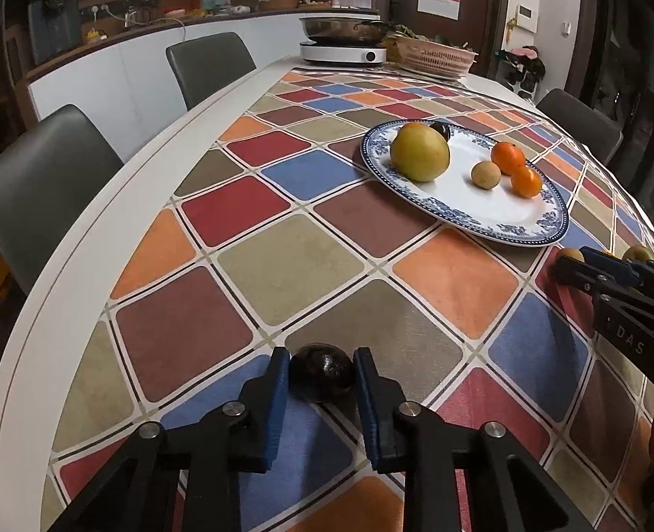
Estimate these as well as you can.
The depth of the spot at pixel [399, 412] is 7.6 cm.
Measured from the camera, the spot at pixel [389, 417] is 7.7 cm away.
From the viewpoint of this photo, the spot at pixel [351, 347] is 13.6 cm away.
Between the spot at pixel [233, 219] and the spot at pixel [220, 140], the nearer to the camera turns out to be the spot at pixel [233, 219].
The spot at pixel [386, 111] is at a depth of 36.6 cm.
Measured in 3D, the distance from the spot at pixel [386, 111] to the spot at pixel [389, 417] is 40.2 cm.
